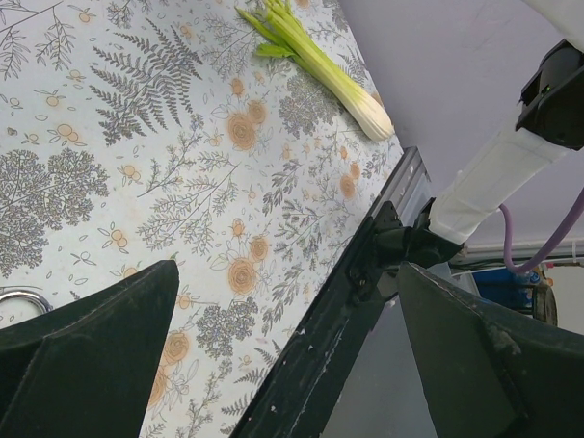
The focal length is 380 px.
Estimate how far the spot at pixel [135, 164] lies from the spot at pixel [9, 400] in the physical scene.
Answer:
The distance is about 31.6 centimeters.
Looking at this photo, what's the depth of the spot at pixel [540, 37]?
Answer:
The spot at pixel [540, 37] sits about 59.8 centimeters away.
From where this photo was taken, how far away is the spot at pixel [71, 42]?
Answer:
I'd say 32.3 centimeters.
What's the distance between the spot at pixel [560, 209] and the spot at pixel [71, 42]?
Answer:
~85.2 centimeters
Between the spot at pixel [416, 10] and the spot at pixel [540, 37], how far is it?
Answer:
Roughly 20.0 centimeters.
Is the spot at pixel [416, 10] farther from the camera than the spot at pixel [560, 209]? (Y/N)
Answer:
N
